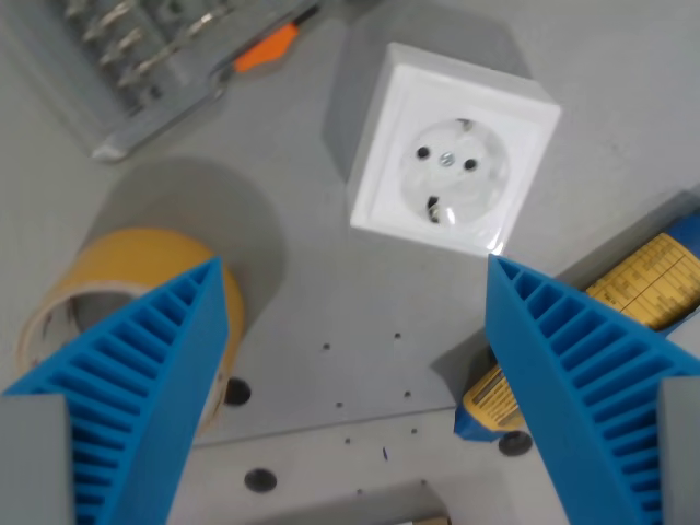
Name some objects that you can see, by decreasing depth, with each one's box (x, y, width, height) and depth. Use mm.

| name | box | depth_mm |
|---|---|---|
| blue yellow battery | [455, 214, 245, 227] | 287 |
| yellow tape roll | [16, 229, 228, 202] | 270 |
| gray drill bit case | [0, 0, 317, 161] | 257 |
| white power socket | [349, 43, 211, 213] | 253 |

